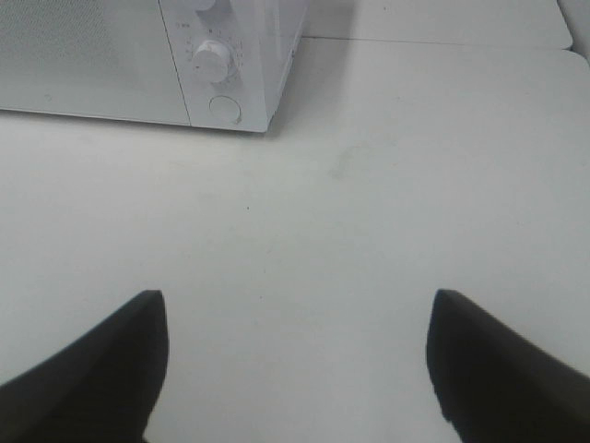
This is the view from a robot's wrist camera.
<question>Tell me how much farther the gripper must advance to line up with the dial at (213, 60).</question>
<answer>about 37.3 centimeters</answer>
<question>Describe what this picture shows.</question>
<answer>A mostly empty pale surface with part of a light grey appliance with round controls at the top left, and two dark gripper fingers at the bottom.</answer>
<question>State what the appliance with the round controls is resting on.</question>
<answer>On the pale tabletop.</answer>
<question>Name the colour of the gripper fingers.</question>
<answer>The gripper fingers are black.</answer>
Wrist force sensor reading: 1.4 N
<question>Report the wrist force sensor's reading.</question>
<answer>1.4 N</answer>
